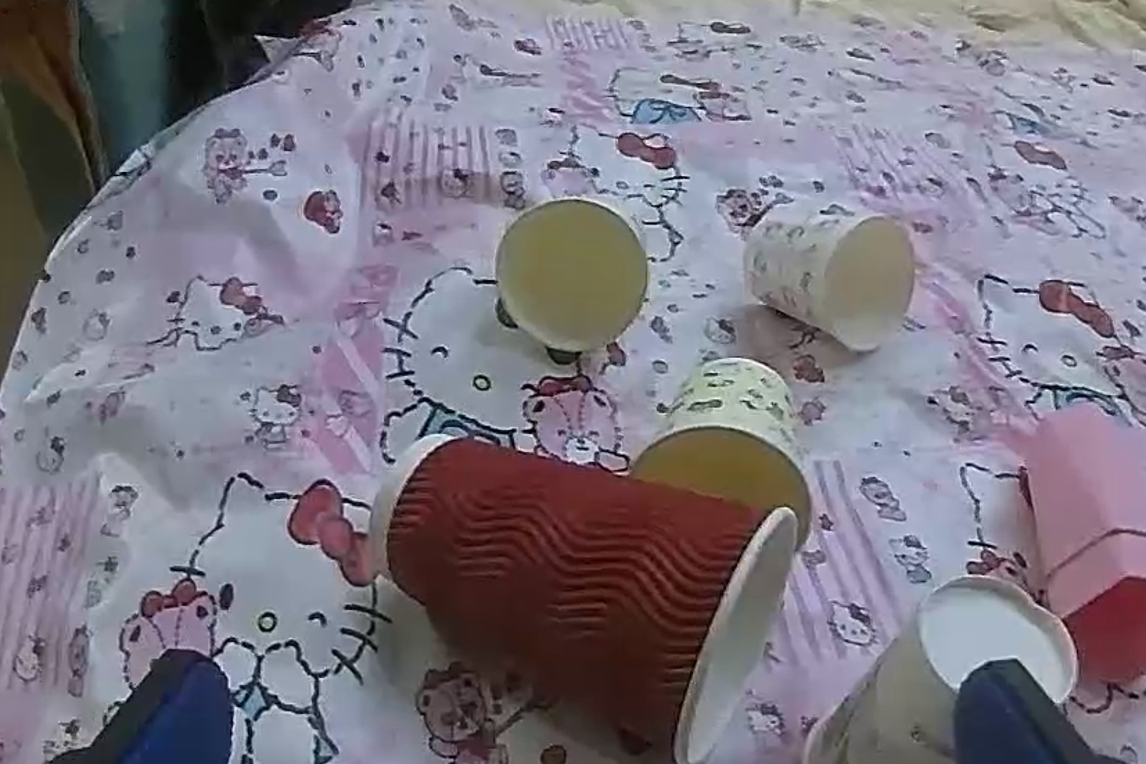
Can the hand, opened 0.05 m, get around the red ribbed cup? Format: JSON
Answer:
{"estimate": false}
Please tell me how long the red ribbed cup is. [metres] Format: JSON
Answer:
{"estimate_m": 0.137}
depth of the red ribbed cup
[metres] Format: JSON
Answer:
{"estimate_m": 0.243}
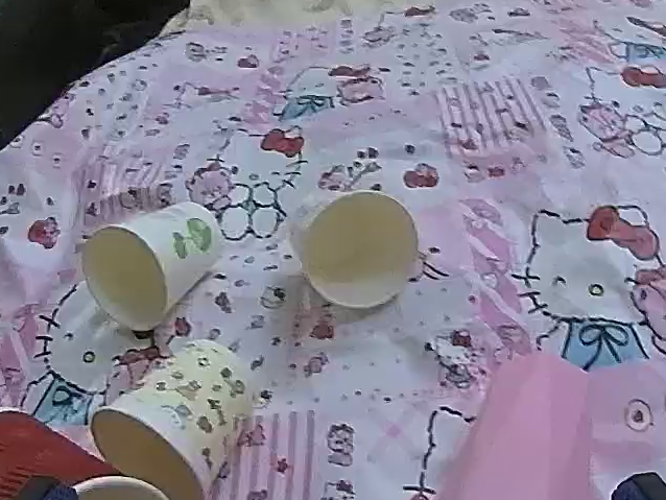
Can the hand, opened 0.038 m, get around the white paper cup located at x=140, y=265? Format: JSON
Answer:
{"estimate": false}
Please tell me how long the white paper cup located at x=140, y=265 is. [metres] Format: JSON
Answer:
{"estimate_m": 0.094}
depth of the white paper cup located at x=140, y=265
[metres] Format: JSON
Answer:
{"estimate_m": 0.381}
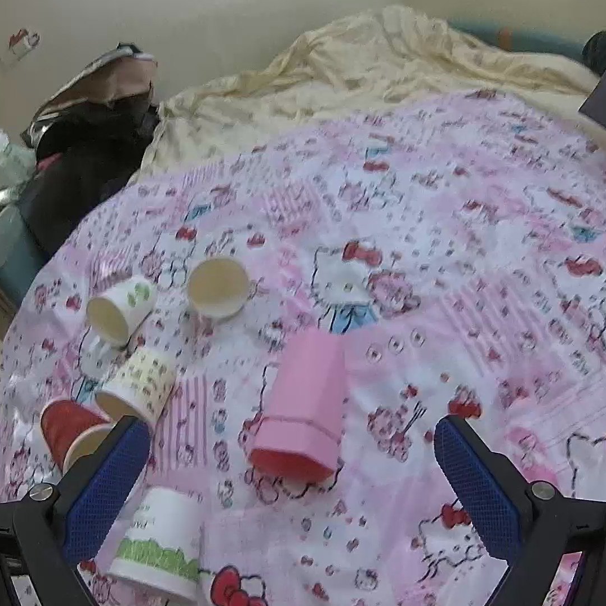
depth of the pink bedsheet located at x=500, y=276
[metres] Format: JSON
Answer:
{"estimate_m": 0.306}
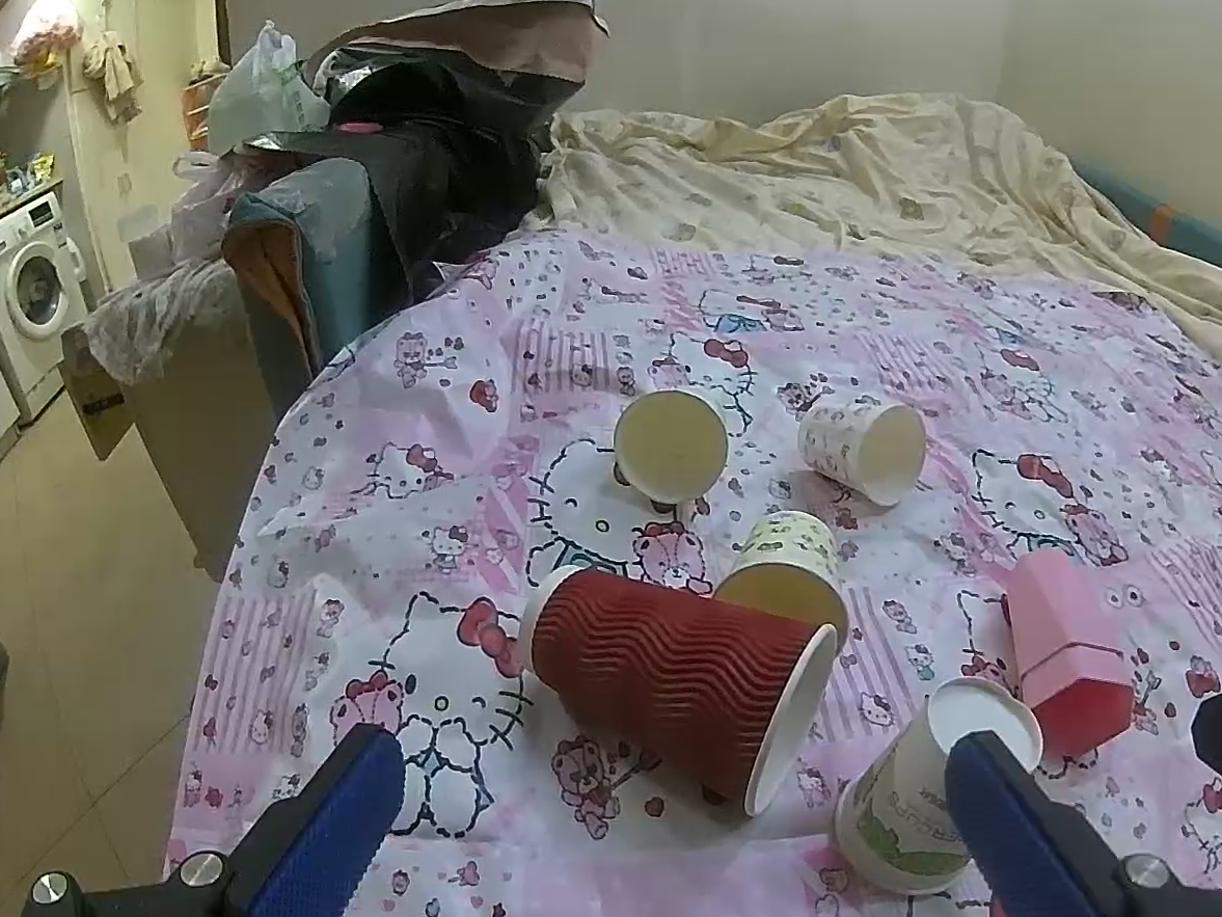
depth of the cream blanket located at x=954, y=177
[metres] Format: JSON
Answer:
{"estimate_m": 1.182}
